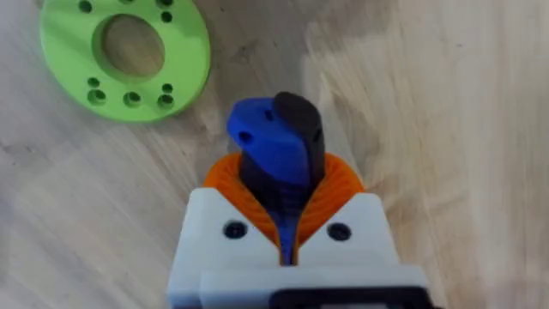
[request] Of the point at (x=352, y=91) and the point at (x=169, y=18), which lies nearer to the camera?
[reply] The point at (x=169, y=18)
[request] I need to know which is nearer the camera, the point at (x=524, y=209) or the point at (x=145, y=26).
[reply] The point at (x=145, y=26)
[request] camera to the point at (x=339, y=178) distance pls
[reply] 16.8 cm
